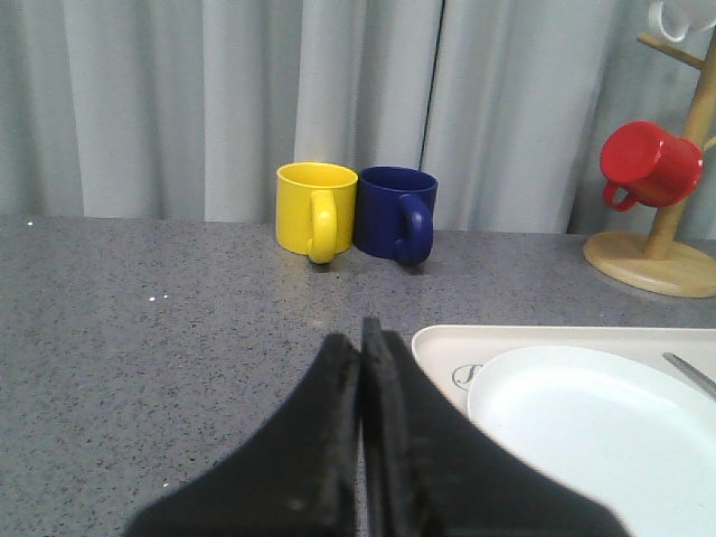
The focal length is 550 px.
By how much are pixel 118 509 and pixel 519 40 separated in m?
0.580

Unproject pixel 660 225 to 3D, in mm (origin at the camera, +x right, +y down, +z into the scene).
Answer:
(337, -20, 618)

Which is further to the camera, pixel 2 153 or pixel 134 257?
pixel 2 153

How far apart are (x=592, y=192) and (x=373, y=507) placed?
2.281ft

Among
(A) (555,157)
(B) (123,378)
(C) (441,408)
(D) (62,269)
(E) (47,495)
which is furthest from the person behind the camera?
(A) (555,157)

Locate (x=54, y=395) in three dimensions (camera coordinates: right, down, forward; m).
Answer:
(-0.205, 0.102, 0.372)

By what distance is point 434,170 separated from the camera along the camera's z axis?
0.651 m

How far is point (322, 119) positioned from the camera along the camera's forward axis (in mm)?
630

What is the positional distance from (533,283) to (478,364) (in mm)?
176

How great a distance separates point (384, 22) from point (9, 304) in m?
0.456

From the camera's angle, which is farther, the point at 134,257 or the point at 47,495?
the point at 134,257

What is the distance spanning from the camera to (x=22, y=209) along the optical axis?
0.670 meters

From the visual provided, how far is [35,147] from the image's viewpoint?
656 millimetres

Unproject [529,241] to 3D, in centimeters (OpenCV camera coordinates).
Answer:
(21.4, -0.3, 68.9)

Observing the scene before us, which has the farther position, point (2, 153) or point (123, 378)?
point (2, 153)

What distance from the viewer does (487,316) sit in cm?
51.2

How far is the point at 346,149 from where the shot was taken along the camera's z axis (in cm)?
65.8

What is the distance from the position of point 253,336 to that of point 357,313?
0.097 m

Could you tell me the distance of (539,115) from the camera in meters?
0.645

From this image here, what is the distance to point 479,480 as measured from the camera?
0.211 feet

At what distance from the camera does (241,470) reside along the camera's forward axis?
0.219ft

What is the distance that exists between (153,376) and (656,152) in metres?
0.480

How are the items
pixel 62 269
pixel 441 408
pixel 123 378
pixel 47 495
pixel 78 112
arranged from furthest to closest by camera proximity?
1. pixel 78 112
2. pixel 62 269
3. pixel 123 378
4. pixel 47 495
5. pixel 441 408
